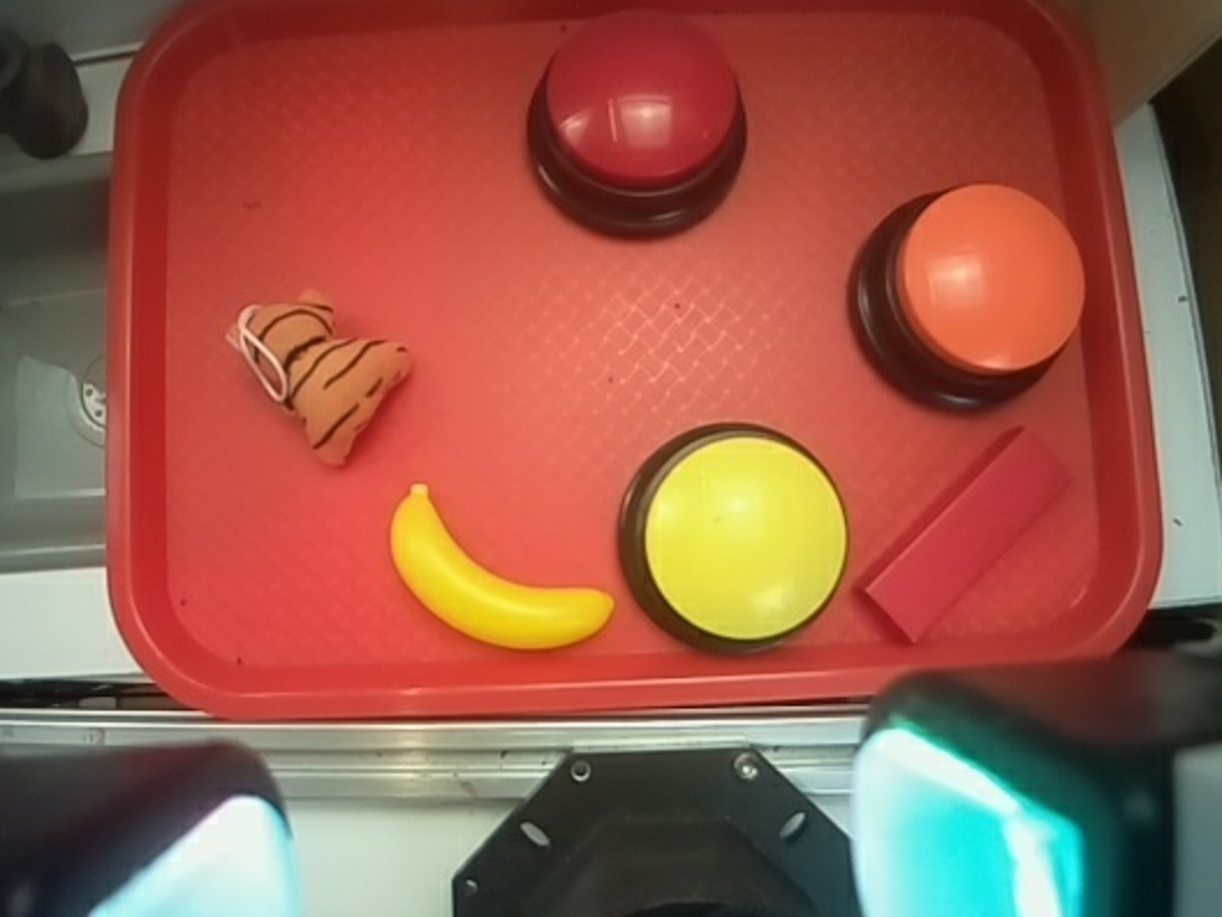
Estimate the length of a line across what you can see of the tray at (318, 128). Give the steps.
Real size: about 41.5 cm
Edges: (111, 356), (1135, 309)
Size in the image = sqrt((1135 - 111)^2 + (356 - 309)^2) = 1025 px
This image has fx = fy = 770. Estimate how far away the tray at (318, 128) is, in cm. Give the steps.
Distance from the camera = focal length * real size / size in the image = 770 * 41.5 / 1025 = 31.2 cm
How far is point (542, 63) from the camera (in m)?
0.314
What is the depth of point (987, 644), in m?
0.298
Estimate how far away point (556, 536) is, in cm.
30.0
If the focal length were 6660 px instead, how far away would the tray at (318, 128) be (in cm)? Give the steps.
Distance from the camera = focal length * real size / size in the image = 6660 * 41.5 / 1025 = 269.6 cm
